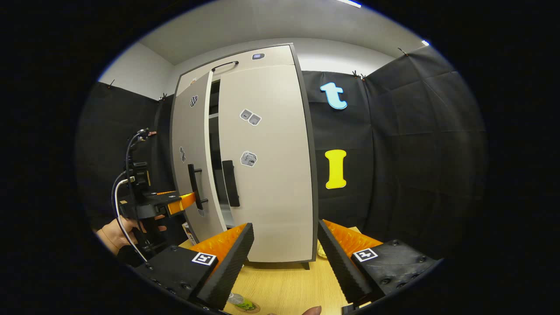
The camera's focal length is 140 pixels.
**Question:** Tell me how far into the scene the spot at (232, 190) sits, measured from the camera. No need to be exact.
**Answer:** 37 centimetres or so.

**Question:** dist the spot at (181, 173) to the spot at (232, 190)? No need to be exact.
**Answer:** It comes to 21 centimetres.

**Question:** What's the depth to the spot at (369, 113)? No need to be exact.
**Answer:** I'd say 95 centimetres.

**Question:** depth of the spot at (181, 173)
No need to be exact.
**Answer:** About 39 centimetres.

